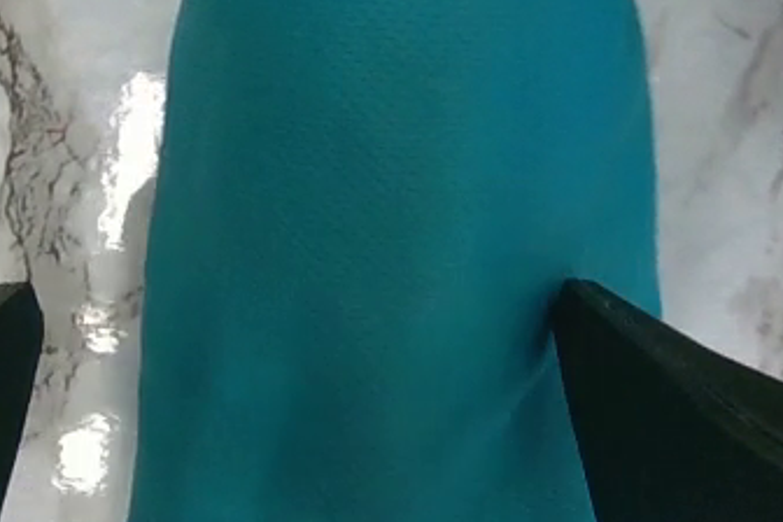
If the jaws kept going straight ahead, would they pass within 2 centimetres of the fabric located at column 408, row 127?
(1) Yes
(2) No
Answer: 2
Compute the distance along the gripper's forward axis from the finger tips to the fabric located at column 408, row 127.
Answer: 6 millimetres.
